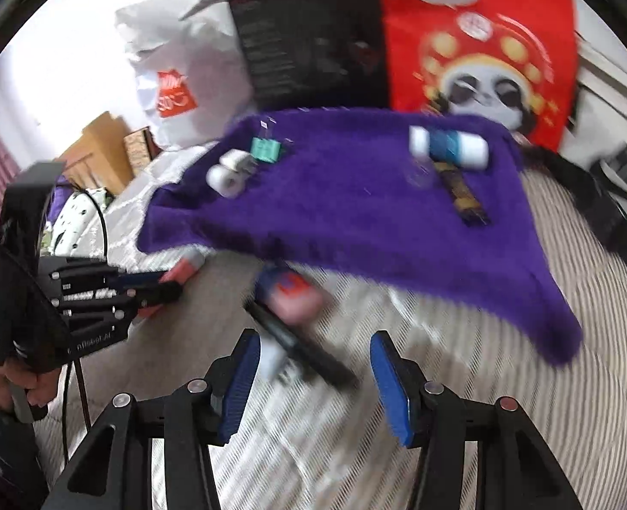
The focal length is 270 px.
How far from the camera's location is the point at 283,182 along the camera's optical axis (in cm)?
26.1

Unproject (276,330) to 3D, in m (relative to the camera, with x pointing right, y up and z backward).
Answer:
(-0.021, -0.042, -0.145)

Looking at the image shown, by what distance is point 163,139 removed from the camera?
403mm

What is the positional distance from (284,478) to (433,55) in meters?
0.385

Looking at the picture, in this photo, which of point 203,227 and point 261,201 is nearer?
point 203,227

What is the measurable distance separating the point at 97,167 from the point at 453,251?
1136 millimetres

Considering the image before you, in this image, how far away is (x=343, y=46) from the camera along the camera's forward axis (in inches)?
9.95

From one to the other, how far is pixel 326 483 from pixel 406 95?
0.366 m

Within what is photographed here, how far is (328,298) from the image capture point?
17.1 centimetres

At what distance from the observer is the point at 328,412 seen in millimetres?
125

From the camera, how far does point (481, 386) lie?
0.371 ft

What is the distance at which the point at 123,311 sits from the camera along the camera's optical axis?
137mm

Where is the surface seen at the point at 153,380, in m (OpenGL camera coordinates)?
(-0.119, -0.091, -0.152)

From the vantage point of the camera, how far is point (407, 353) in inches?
5.41

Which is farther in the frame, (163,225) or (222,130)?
(222,130)

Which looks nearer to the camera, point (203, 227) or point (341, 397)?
point (341, 397)

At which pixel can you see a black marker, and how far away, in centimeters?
[305, 348], 13.6 centimeters

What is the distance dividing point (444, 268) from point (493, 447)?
0.101 metres
